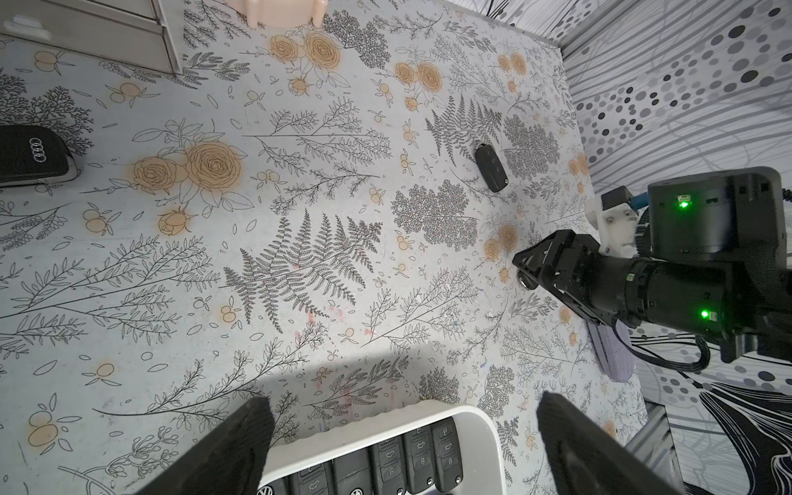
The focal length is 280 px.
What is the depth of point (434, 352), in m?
0.327
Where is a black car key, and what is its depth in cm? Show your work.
Location: (386, 452)
Edge pixels: (372, 469), (403, 465)
Size in pixels = √((403 − 372)² + (469 − 465)²) = 31 px
True size ≈ 3.1 cm
Distance from the camera = focal length × true size ÷ size in pixels = 280 × 3.1 ÷ 31 = 28.0 cm
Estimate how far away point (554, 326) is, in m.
0.436
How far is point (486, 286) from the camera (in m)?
0.380
